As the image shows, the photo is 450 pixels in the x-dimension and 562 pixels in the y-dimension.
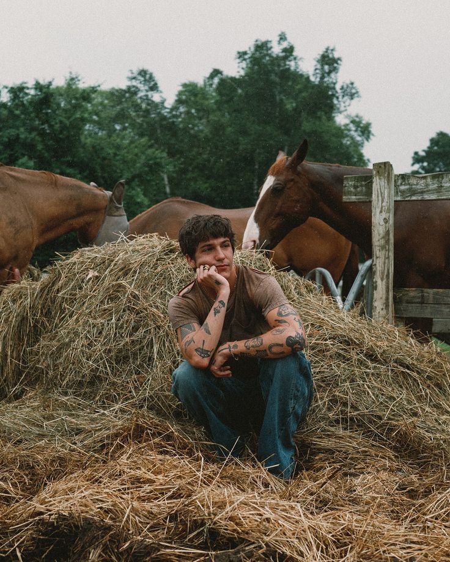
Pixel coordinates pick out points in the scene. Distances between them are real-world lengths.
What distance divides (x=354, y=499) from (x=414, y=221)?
3159 mm

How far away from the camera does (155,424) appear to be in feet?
10.5

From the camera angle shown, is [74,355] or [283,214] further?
[283,214]

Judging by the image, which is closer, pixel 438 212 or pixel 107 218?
pixel 438 212

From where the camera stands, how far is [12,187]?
6715 mm

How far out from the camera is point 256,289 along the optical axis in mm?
2994

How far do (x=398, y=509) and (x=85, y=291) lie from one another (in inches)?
111

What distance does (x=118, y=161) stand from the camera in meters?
13.4

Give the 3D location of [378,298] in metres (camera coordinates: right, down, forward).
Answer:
(1.24, 0.14, 4.77)

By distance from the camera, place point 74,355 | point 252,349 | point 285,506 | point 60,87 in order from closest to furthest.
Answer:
point 285,506
point 252,349
point 74,355
point 60,87

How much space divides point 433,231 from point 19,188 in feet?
14.9

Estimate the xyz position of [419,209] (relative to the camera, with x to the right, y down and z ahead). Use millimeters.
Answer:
(1689, -625, 5105)

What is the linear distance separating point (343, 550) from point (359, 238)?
3898mm

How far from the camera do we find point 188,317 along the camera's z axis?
298cm

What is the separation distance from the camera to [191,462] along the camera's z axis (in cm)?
284

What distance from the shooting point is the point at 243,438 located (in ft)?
10.1

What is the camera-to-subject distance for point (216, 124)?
3559 centimetres

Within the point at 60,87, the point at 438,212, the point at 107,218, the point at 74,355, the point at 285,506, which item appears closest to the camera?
the point at 285,506

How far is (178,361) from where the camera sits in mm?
3814

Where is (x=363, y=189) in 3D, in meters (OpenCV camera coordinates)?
(1.18, -0.78, 5.02)

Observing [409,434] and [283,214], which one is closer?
[409,434]

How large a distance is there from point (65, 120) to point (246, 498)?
36.5ft

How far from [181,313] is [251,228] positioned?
3.13 metres
